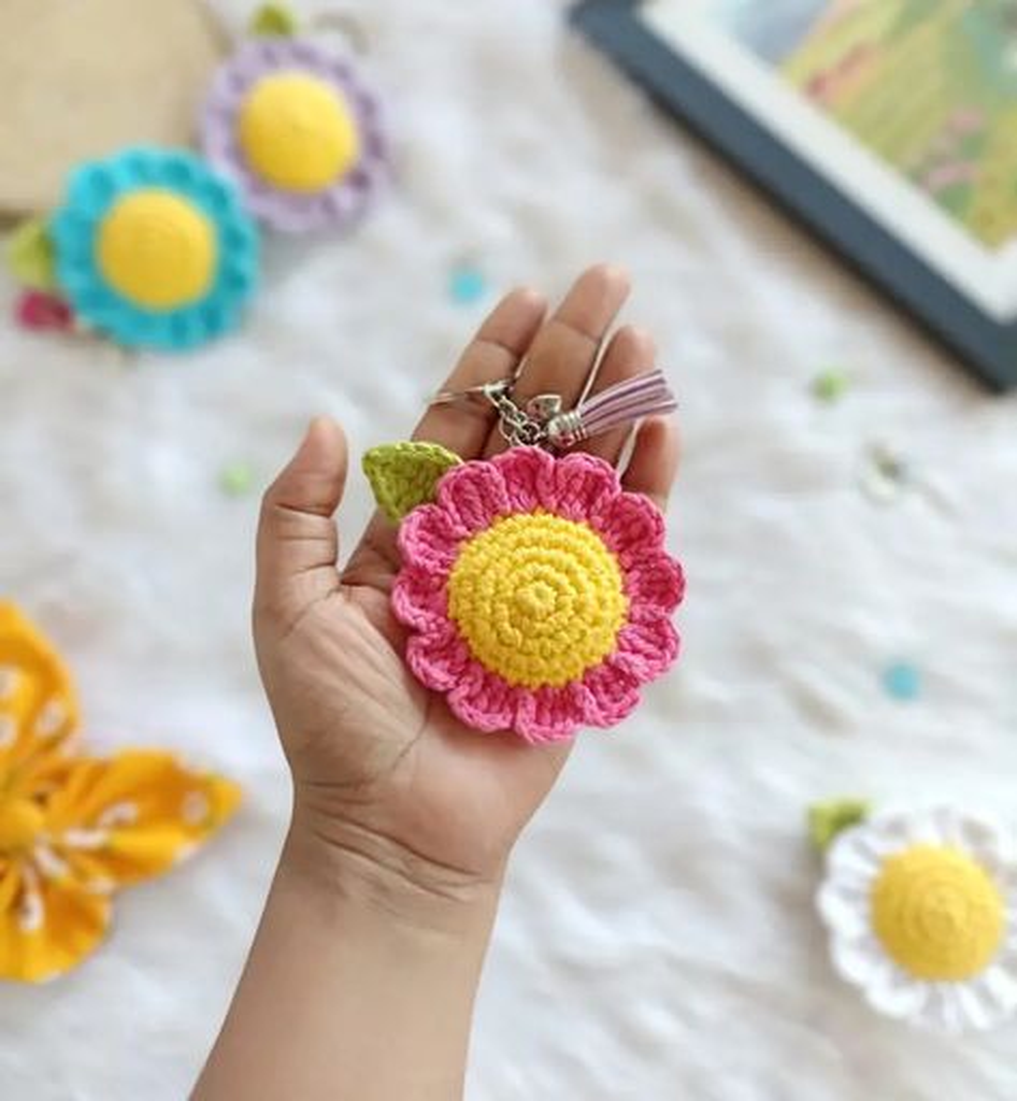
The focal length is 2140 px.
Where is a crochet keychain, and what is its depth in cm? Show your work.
Pixel: (532, 566)
Opposite edges: (506, 381), (553, 738)
Apparent size = sqrt((553 - 506)^2 + (738 - 381)^2) = 360 px
Actual size ≈ 9.6 cm
Distance = focal length * actual size / apparent size = 2140 * 9.6 / 360 = 57.1 cm
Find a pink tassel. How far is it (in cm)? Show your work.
Pixel: (613, 409)
Opposite edges: (549, 437), (669, 388)
Apparent size = sqrt((669 - 549)^2 + (437 - 388)^2) = 130 px
Actual size ≈ 3.6 cm
Distance = focal length * actual size / apparent size = 2140 * 3.6 / 130 = 59.3 cm
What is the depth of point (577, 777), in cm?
69.1
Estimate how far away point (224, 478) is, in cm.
72.5
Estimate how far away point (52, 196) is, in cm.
74.9
